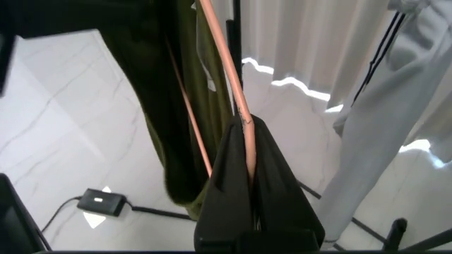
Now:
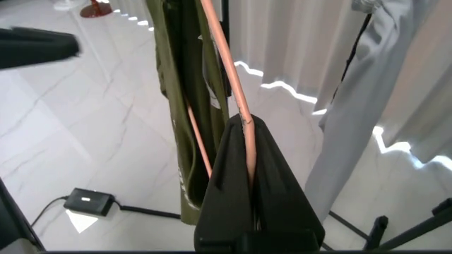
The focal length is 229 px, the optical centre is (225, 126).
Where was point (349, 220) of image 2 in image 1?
[365, 222]
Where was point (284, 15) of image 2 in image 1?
[296, 10]
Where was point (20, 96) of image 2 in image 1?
[34, 97]
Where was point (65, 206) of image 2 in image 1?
[78, 206]
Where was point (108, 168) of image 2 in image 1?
[119, 168]
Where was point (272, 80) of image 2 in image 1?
[283, 76]
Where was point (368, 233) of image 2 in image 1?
[385, 236]
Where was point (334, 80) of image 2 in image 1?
[349, 78]
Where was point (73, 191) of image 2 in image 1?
[86, 192]
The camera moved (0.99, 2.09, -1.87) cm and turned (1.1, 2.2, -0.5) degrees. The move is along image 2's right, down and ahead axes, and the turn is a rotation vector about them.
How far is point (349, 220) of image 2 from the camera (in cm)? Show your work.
Match in image 1: (365, 222)
Lens distortion: small
Without the rotation = (365, 222) rotated by (-1.1, -2.2, 0.5) degrees = (353, 226)
Disparity in y = 226 - 220 = 6 px, too small to triangulate
Depth ~ 99.3 cm
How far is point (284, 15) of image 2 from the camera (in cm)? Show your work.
Match in image 1: (296, 10)
Lens distortion: small
Without the rotation = (296, 10) rotated by (-1.1, -2.2, 0.5) degrees = (287, 17)
Disparity in x = 287 - 284 = 3 px, too small to triangulate
Depth ~ 126.1 cm
